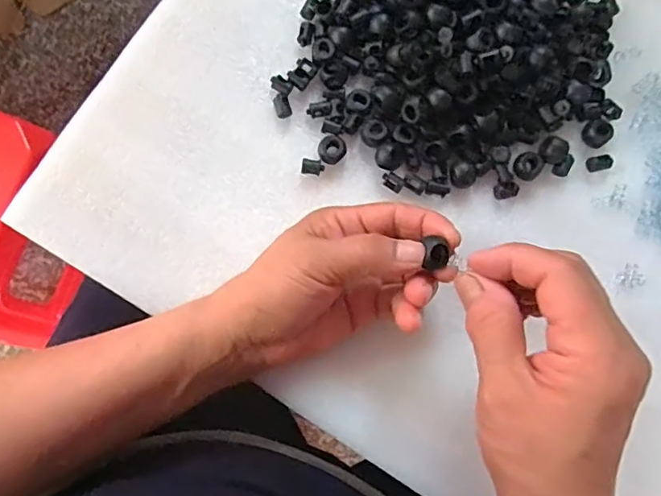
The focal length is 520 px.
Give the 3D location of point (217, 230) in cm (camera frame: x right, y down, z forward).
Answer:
(-7.2, -1.1, 32.5)

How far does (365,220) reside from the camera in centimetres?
28.6

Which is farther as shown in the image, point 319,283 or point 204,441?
point 204,441

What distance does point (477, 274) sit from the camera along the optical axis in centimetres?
23.9

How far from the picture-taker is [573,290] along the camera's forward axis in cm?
21.0

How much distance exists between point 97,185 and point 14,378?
0.12m

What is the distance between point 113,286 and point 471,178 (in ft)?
0.77

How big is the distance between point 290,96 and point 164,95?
0.08m

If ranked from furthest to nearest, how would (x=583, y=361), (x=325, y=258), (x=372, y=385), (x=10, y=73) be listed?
(x=10, y=73) → (x=372, y=385) → (x=325, y=258) → (x=583, y=361)

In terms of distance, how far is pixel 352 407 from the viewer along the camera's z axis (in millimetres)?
311

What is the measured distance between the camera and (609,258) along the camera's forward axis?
1.100ft

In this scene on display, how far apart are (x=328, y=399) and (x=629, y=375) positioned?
165 mm

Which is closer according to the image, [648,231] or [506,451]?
[506,451]

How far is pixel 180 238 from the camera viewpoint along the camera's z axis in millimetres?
324

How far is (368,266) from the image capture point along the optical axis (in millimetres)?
263

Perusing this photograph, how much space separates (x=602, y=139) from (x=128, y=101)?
0.996 feet

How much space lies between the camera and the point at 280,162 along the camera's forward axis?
1.103 feet

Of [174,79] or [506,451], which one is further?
[174,79]

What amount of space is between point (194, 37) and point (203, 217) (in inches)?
4.70

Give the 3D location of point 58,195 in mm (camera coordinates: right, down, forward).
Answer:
(-166, -32, 310)

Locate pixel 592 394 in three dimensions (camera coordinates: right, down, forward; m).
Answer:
(0.098, 0.055, 0.199)

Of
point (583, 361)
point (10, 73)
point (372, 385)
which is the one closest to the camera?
point (583, 361)

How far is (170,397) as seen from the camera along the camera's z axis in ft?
0.94
